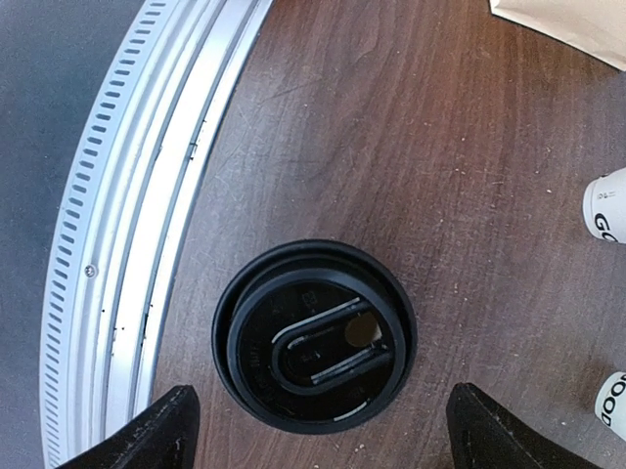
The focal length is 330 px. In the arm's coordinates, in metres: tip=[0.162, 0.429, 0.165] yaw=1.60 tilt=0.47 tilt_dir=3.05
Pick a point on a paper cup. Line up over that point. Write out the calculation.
Paper cup: pixel (604, 194)
Going straight down, the gripper lands at: (317, 370)
Error right in the image ≈ 0.264 m
Error up in the image ≈ 0.088 m
Image right, in the arm's axes = (cos(yaw), sin(yaw)) = (cos(1.60), sin(1.60)) = (-0.029, 1.000)
Image up, in the arm's axes = (-sin(yaw), cos(yaw)) = (-1.000, -0.029)
Move = error right × image right + error up × image up = 0.264 × (-0.029, 1.000) + 0.088 × (-1.000, -0.029) = (-0.096, 0.261) m
Goal = tip + move = (0.162, 0.429) + (-0.096, 0.261) = (0.066, 0.690) m
Length of the move = √((-0.096)² + 0.261²) = 0.278 m
Lined up to begin with (within 0.02 m)? 0.278 ≥ 0.02, so no
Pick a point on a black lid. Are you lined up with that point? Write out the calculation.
Black lid: pixel (316, 332)
Going straight down, the gripper lands at: (317, 370)
Error right in the image ≈ 0.000 m
Error up in the image ≈ 0.017 m
Image right, in the arm's axes = (cos(yaw), sin(yaw)) = (cos(1.60), sin(1.60)) = (-0.029, 1.000)
Image up, in the arm's axes = (-sin(yaw), cos(yaw)) = (-1.000, -0.029)
Move = error right × image right + error up × image up = 0.000 × (-0.029, 1.000) + 0.017 × (-1.000, -0.029) = (-0.017, 0.000) m
Goal = tip + move = (0.162, 0.429) + (-0.017, 0.000) = (0.145, 0.429) m
Length of the move = √((-0.017)² + 0.000²) = 0.017 m
Lined up (within 0.02 m)? 0.017 < 0.02, so yes
